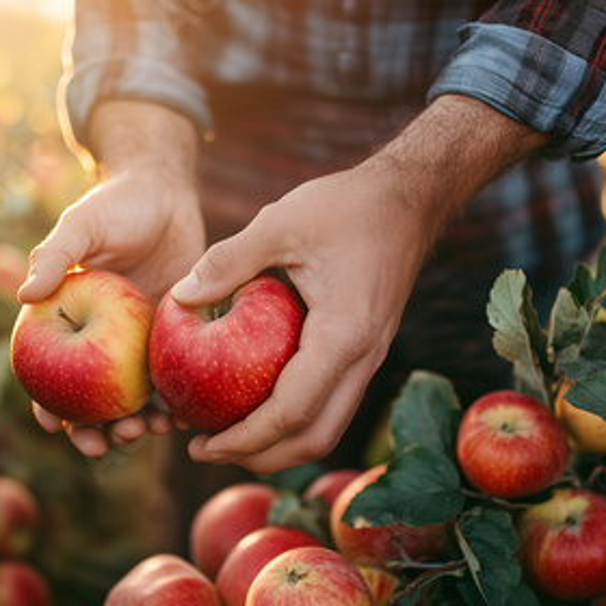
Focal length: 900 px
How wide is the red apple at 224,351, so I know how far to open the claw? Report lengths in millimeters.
Roughly 80 mm.
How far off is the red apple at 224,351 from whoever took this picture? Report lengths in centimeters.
Approximately 42.8 cm.
